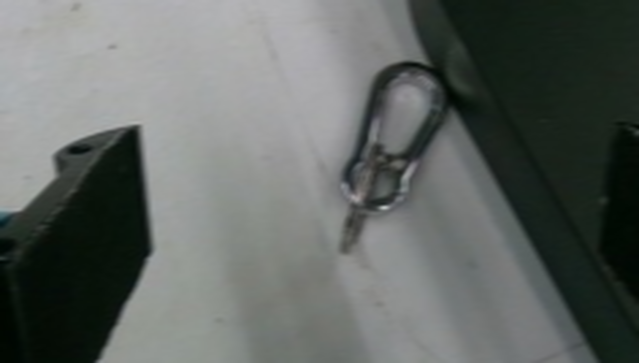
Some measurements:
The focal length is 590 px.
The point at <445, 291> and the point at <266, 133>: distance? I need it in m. 0.068 meters
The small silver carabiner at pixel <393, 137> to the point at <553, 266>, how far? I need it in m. 0.055 meters
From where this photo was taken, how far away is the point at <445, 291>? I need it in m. 0.162 meters
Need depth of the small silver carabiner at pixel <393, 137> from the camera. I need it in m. 0.173 meters
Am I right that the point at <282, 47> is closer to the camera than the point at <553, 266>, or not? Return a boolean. false
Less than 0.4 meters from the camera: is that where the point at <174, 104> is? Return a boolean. true
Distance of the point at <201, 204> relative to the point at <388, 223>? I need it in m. 0.054 meters
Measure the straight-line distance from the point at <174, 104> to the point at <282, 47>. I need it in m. 0.038 meters
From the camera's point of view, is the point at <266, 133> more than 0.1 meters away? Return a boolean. true
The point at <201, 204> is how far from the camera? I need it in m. 0.170 meters
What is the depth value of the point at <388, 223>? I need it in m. 0.168 meters
